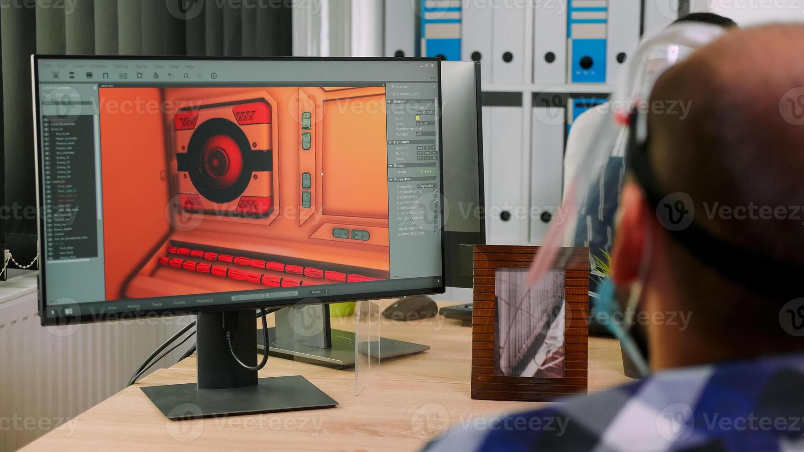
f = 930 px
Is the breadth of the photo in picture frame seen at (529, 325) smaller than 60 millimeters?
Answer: No
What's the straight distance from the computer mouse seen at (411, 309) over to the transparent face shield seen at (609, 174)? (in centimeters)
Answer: 85.6 centimeters
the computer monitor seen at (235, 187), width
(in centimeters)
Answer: 50.8 centimeters
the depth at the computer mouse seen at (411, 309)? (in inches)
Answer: 64.1 inches
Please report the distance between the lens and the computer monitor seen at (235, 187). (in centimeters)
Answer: 117.0 centimeters
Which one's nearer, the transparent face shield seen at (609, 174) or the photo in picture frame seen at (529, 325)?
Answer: The transparent face shield
